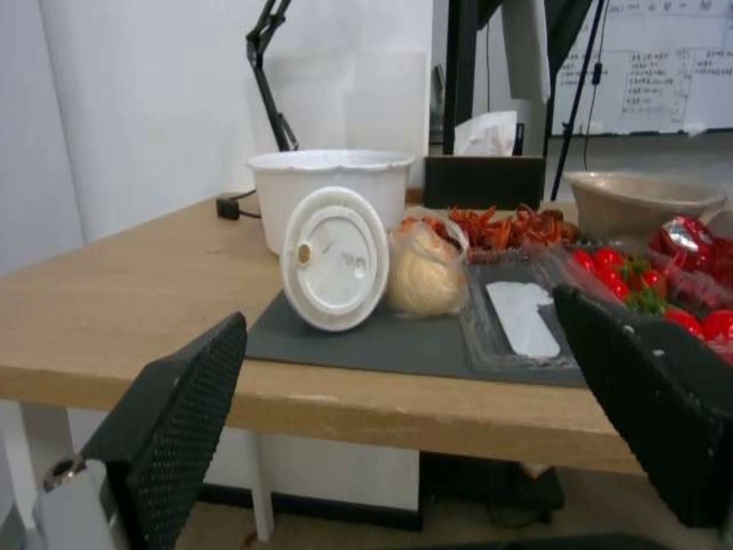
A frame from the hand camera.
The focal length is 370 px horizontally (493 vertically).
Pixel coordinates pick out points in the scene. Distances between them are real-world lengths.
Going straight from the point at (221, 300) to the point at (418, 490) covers 33.2 inches.
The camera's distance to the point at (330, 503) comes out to 43.0 inches.
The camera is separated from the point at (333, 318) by 11.9 inches.
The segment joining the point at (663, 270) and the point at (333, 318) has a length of 12.6 inches.
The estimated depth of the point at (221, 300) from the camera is 15.0 inches.
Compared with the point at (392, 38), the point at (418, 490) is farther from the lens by 10.5 inches.
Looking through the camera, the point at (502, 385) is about 10.0 inches away.
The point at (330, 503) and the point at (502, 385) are 38.1 inches apart.
